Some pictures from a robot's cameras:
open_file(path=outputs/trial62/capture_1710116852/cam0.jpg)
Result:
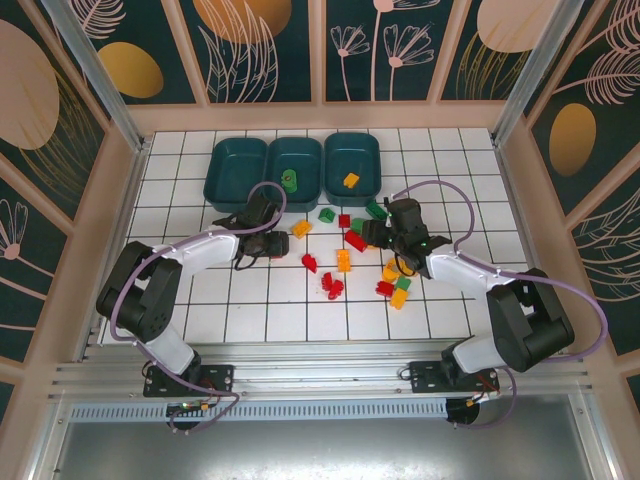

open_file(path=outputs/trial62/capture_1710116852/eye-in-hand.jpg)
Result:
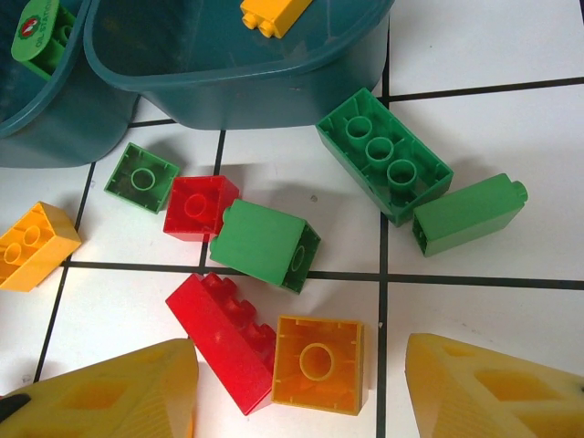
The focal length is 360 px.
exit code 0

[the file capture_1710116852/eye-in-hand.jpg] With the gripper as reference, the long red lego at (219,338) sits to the left.
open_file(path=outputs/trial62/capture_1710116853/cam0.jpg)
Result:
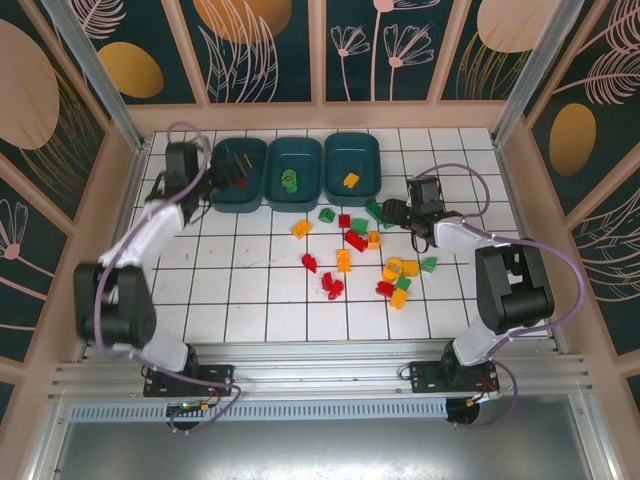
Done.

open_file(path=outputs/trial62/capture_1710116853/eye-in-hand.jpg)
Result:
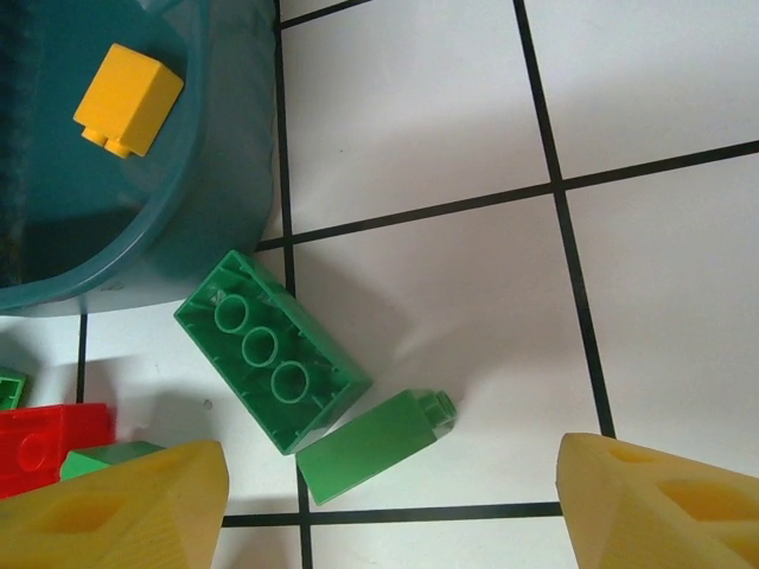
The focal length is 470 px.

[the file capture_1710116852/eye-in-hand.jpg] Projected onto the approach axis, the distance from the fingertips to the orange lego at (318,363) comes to 31mm.
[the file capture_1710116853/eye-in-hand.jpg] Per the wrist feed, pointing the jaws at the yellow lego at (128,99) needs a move up.
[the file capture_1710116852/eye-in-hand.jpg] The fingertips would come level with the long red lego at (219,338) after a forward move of 48mm.
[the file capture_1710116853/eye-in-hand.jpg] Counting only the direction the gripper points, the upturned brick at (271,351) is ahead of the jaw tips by 66mm.
